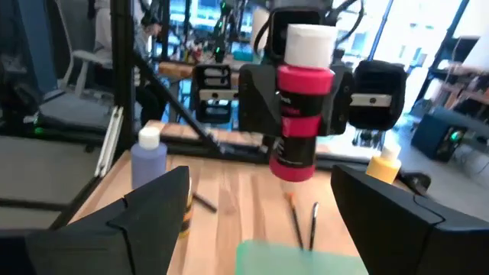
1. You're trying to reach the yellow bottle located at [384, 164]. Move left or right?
right
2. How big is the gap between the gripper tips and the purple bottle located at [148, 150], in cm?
28.0 cm
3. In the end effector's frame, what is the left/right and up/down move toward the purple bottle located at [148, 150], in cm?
left by 14.4 cm; down by 8.6 cm
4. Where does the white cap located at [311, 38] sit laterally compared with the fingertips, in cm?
right by 2.5 cm
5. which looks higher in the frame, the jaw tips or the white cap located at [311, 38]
the white cap located at [311, 38]
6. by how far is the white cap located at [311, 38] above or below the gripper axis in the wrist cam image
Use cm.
up by 5.8 cm
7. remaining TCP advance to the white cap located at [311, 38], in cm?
4.3 cm
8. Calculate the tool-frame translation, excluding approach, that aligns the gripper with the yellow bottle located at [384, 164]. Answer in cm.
right by 24.4 cm; down by 15.1 cm
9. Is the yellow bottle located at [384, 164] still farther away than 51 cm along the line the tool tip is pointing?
no
